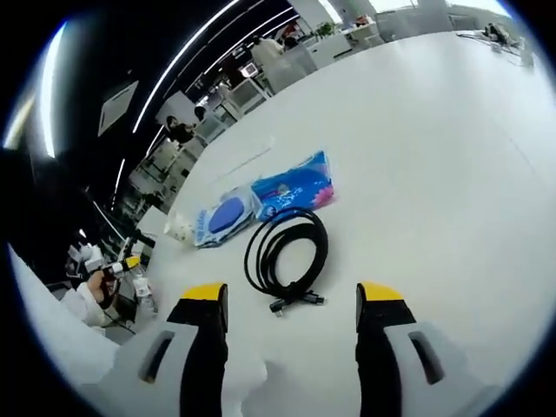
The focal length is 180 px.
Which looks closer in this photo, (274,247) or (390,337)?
(390,337)

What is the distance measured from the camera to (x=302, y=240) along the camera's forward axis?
0.770 feet

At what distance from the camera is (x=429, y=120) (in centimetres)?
20.6

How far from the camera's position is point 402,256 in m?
0.147

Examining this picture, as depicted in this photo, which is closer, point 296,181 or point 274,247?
point 274,247

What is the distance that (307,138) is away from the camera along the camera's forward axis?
0.381 m

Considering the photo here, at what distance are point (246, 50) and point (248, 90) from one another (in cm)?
120.0

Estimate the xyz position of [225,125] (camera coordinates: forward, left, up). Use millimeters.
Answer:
(2847, 1092, 1323)

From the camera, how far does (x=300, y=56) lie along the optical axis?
115.6 cm

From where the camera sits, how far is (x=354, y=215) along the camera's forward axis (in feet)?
0.685

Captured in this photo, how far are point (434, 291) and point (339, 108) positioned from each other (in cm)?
40.8

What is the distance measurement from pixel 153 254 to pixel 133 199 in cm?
553.2

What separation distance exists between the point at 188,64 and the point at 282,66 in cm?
459.6

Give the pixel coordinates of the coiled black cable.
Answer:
[287,251]

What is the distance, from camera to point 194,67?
3839 millimetres

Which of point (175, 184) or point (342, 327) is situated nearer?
point (342, 327)

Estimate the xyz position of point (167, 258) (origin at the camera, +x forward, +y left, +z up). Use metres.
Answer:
(0.511, 0.419, -0.195)

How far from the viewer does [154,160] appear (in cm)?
441.8
